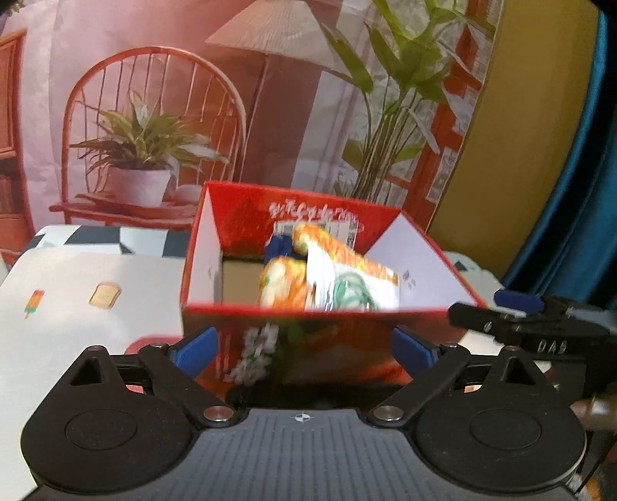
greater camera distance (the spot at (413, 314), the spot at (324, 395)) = the spot at (324, 395)
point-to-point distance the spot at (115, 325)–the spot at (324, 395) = 0.26 metres
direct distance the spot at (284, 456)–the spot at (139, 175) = 0.62 metres
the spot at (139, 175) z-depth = 0.51 metres
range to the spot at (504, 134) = 0.54 metres
